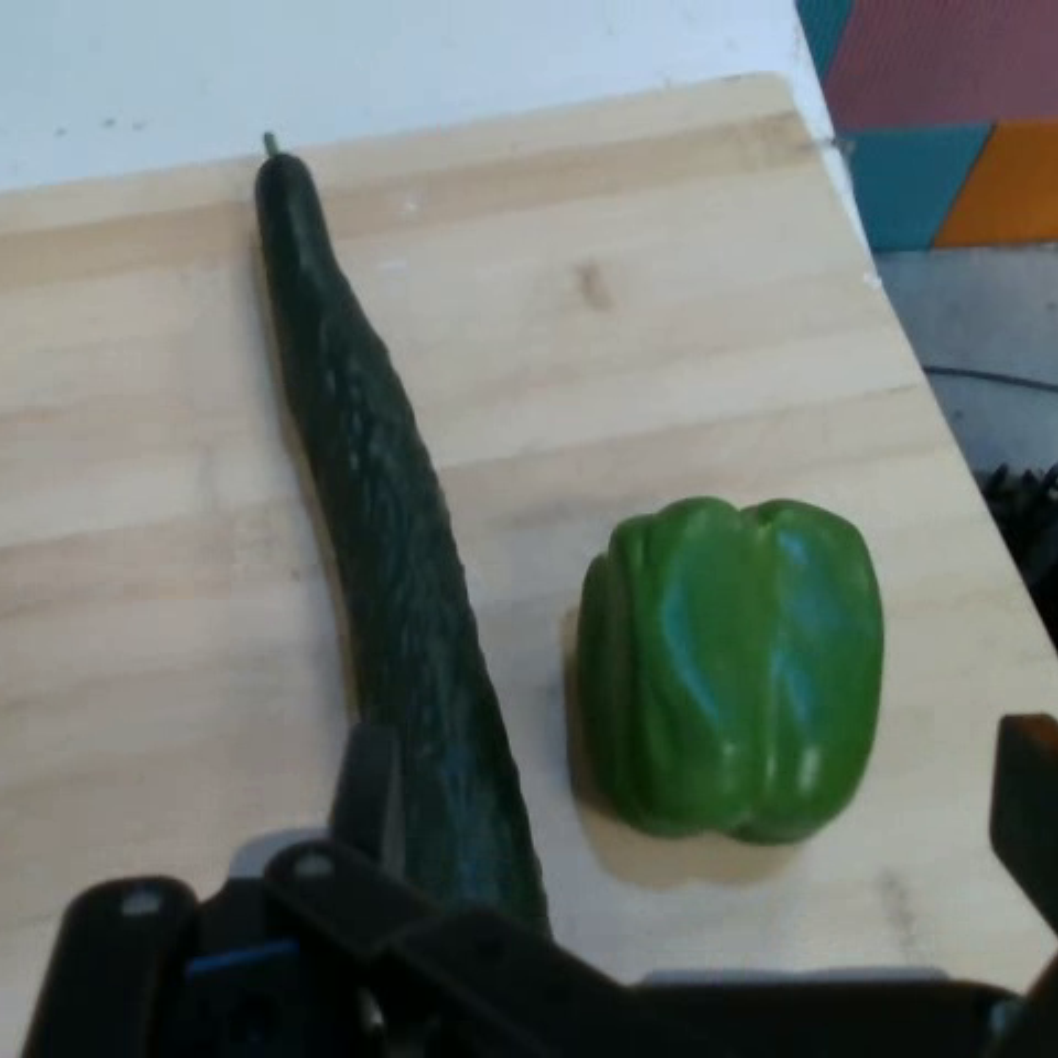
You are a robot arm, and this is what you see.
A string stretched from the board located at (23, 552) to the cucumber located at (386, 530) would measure 11.4 centimeters.
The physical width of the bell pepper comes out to 7.6 centimeters.
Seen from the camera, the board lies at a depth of 39.6 centimeters.
